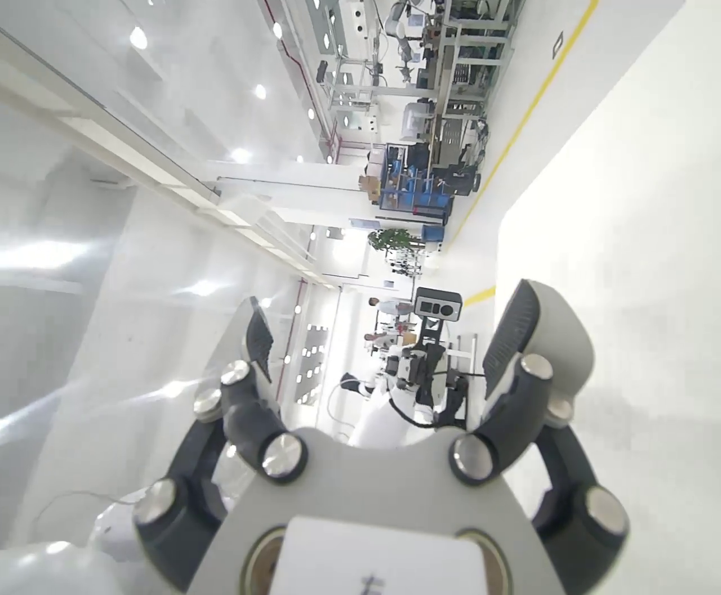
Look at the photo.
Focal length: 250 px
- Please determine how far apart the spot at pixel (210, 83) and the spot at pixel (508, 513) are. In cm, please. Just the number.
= 636.9
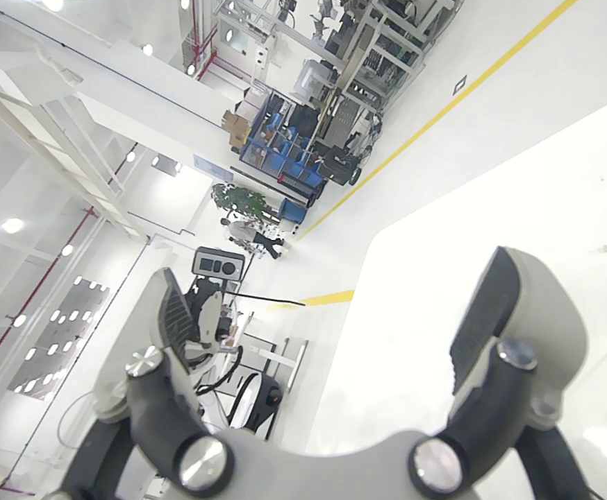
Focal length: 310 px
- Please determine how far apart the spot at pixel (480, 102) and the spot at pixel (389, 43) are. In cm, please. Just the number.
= 222.0
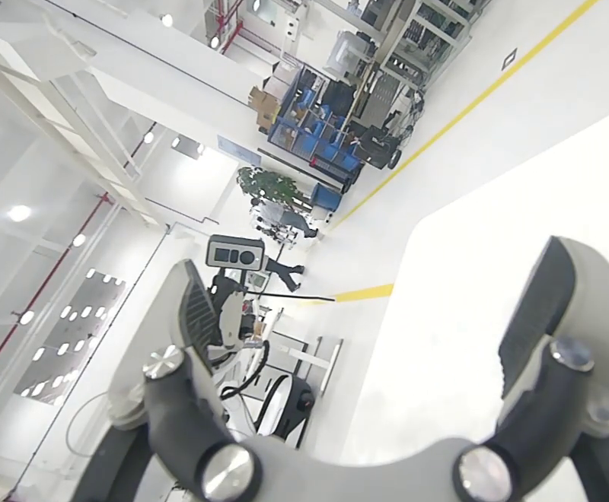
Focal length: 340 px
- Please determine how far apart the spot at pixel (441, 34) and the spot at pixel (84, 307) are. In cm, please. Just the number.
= 711.4
